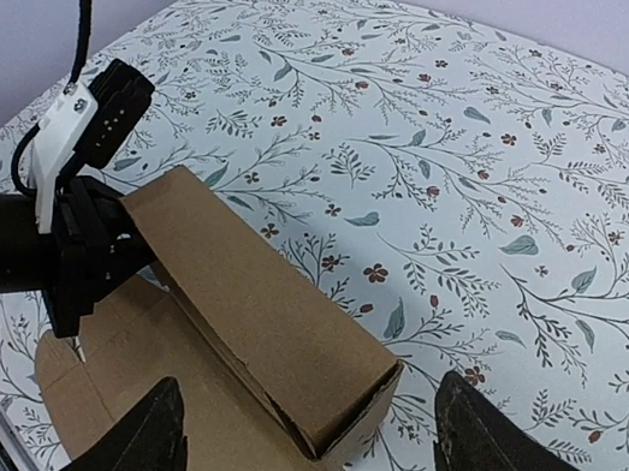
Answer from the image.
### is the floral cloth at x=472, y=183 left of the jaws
no

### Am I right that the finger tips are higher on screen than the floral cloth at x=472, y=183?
no

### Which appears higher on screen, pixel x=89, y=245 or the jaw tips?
pixel x=89, y=245

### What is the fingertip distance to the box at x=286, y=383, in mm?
52 millimeters

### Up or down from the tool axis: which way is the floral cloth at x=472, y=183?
down

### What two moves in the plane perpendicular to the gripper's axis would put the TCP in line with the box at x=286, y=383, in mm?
7 millimeters to the left, 38 millimeters down

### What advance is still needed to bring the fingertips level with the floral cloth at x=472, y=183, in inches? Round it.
10 inches

